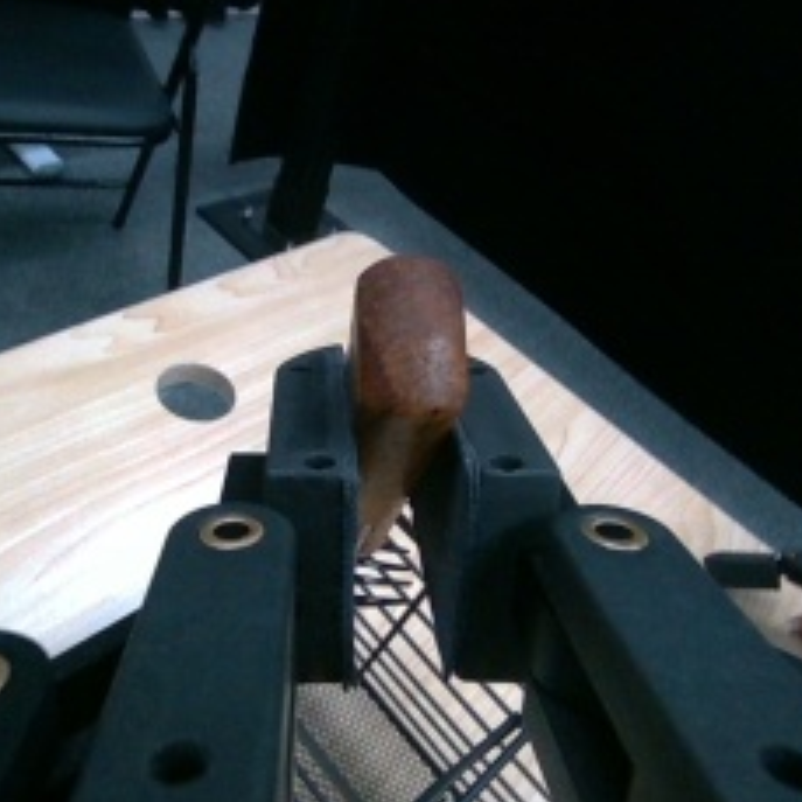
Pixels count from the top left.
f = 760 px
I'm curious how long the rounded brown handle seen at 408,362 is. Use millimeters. 32
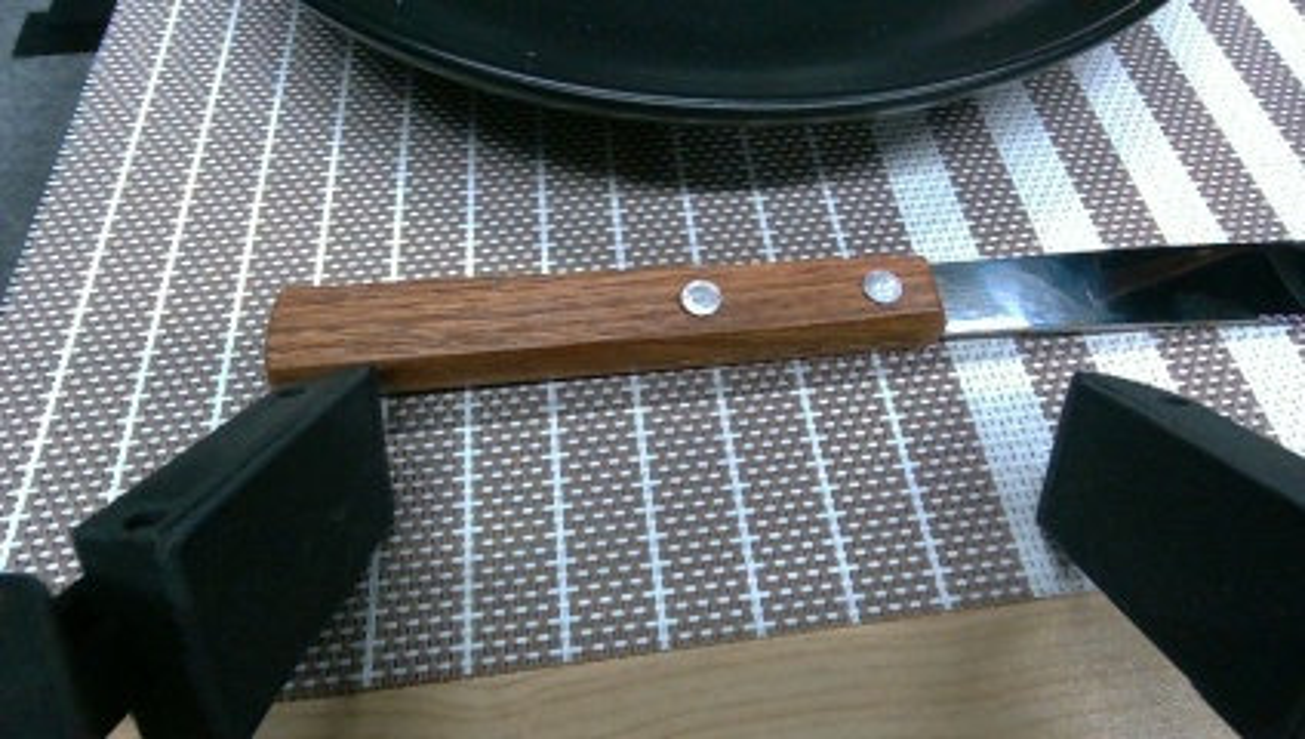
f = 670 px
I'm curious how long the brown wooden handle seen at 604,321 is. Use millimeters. 97
